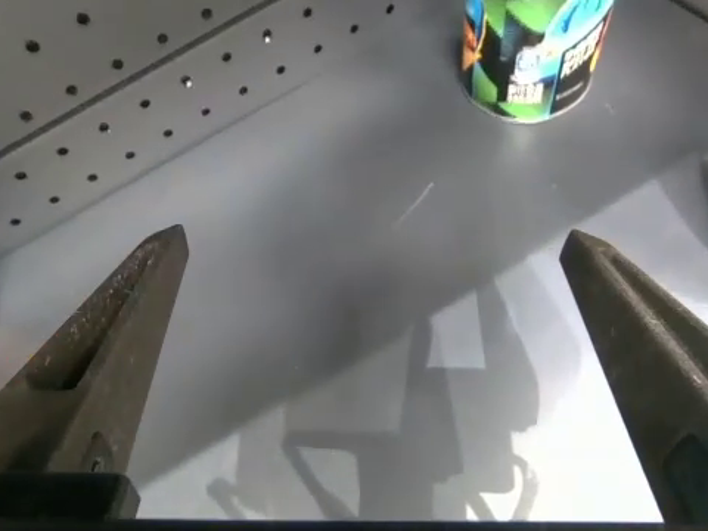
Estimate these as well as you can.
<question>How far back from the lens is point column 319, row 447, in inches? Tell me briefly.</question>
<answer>Looks like 7.2 inches.</answer>
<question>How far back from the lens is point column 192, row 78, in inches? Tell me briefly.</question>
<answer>Looks like 9.0 inches.</answer>
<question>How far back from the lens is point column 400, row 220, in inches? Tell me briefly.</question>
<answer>Looks like 8.8 inches.</answer>
